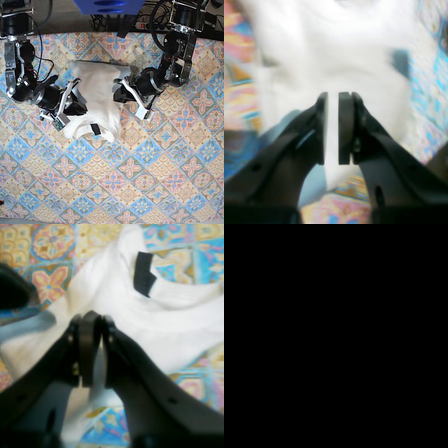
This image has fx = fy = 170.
Prompt: Is the spot at pixel (149,364) nearer the camera than the tag at pixel (143,273), or is it the reverse?
A. the tag at pixel (143,273)
B. the spot at pixel (149,364)
Response: B. the spot at pixel (149,364)

Prompt: Seen from the camera, which is farther off, the spot at pixel (149,367) or the T-shirt at pixel (176,317)?
A. the T-shirt at pixel (176,317)
B. the spot at pixel (149,367)
Response: A. the T-shirt at pixel (176,317)

Prompt: Find the distance between the spot at pixel (172,393) and the spot at pixel (214,266).
A. 24.7 in
B. 39.4 in
C. 9.7 in
D. 15.4 in
Response: C. 9.7 in

Prompt: Report the depth value at the spot at pixel (172,393).
A. 1.2 in
B. 2.5 in
C. 5.1 in
Response: B. 2.5 in

Prompt: Depth of the spot at pixel (78,433) from the viewer?
A. 8.5 in
B. 4.1 in
C. 5.9 in
D. 12.1 in
Response: A. 8.5 in

Prompt: Tell me the distance between the camera and the spot at pixel (150,287).
A. 33.7 in
B. 5.1 in
C. 9.5 in
D. 17.9 in
Response: C. 9.5 in

